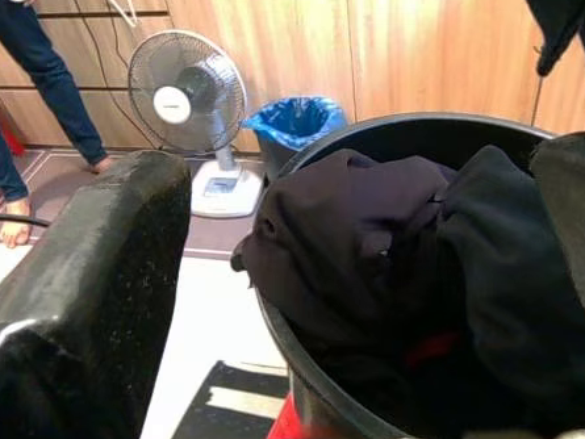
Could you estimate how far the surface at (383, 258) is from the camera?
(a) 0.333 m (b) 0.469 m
a
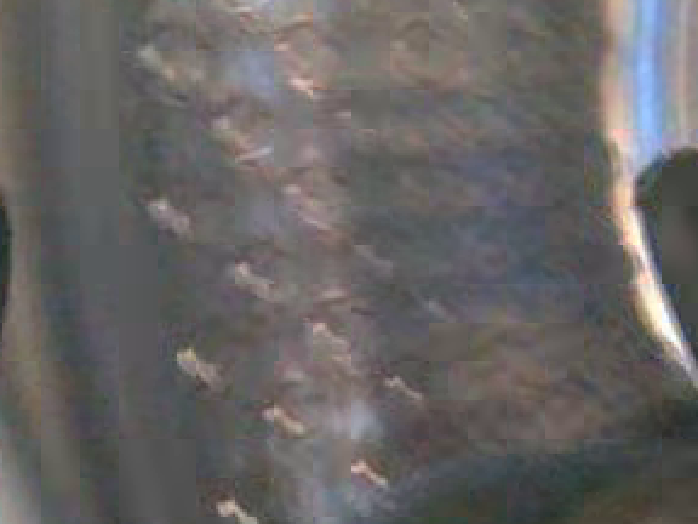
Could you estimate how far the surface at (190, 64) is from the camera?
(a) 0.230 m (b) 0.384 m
b
